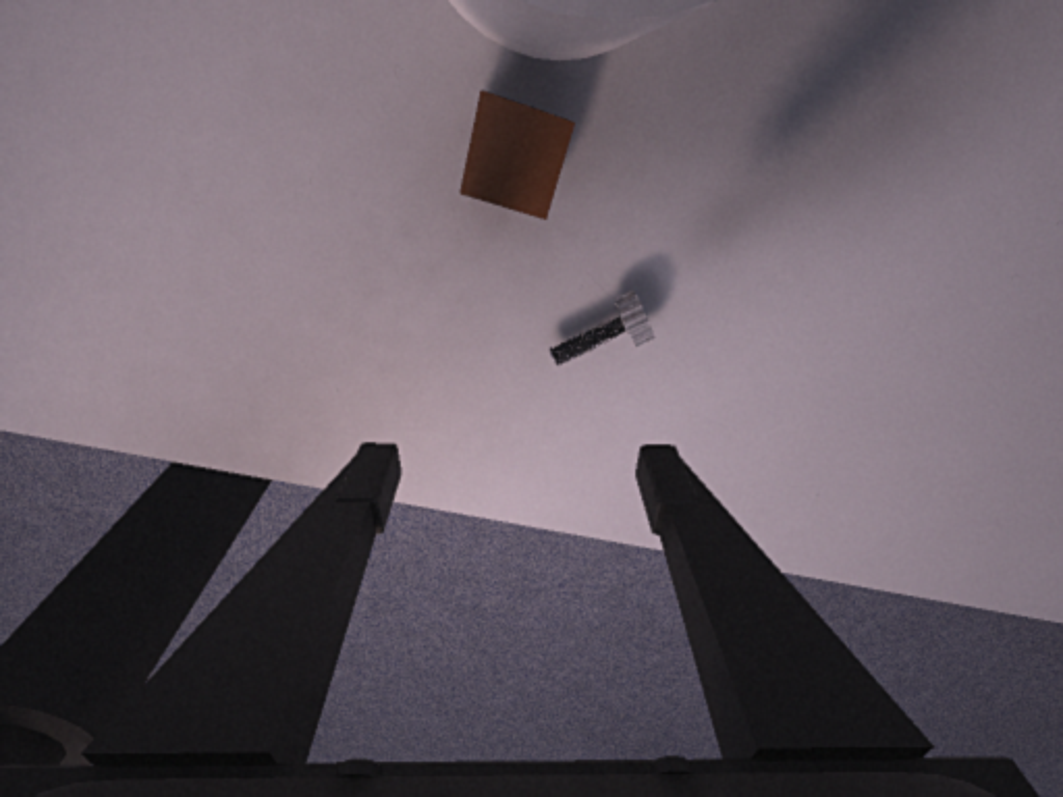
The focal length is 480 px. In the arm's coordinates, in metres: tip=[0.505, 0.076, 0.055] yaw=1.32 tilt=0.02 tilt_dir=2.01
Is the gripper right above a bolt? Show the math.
Bolt: at (625, 324)
Where the gripper would land: (517, 332)
Offset right in the picture ≈ 0.037 m
Offset up in the picture ≈ 0.010 m
Picture right, in the arm's axes = (cos(yaw), sin(yaw)) = (cos(1.32), sin(1.32)) = (0.248, 0.969)
Picture up, in the arm's axes = (-sin(yaw), cos(yaw)) = (-0.969, 0.248)
Move = offset right × picture right + offset up × picture up = 0.037 × (0.248, 0.969) + 0.010 × (-0.969, 0.248) = (-0.001, 0.038) m
New position = tip + move = (0.505, 0.076) + (-0.001, 0.038) = (0.504, 0.114) m
Length of the move = √((-0.001)² + 0.038²) = 0.038 m
Lined up (within 0.02 m)? 0.038 ≥ 0.02, so no
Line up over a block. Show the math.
Block: at (515, 154)
Where the gripper would land: (517, 332)
Offset right in the picture ≈ -0.001 m
Offset up in the picture ≈ 0.063 m
Picture right, in the arm's axes = (cos(yaw), sin(yaw)) = (cos(1.32), sin(1.32)) = (0.248, 0.969)
Picture up, in the arm's axes = (-sin(yaw), cos(yaw)) = (-0.969, 0.248)
Move = offset right × picture right + offset up × picture up = -0.001 × (0.248, 0.969) + 0.063 × (-0.969, 0.248) = (-0.061, 0.015) m
New position = tip + move = (0.505, 0.076) + (-0.061, 0.015) = (0.444, 0.091) m
Length of the move = √((-0.061)² + 0.015²) = 0.063 m
Already lined up (within 0.02 m)? 0.063 ≥ 0.02, so no
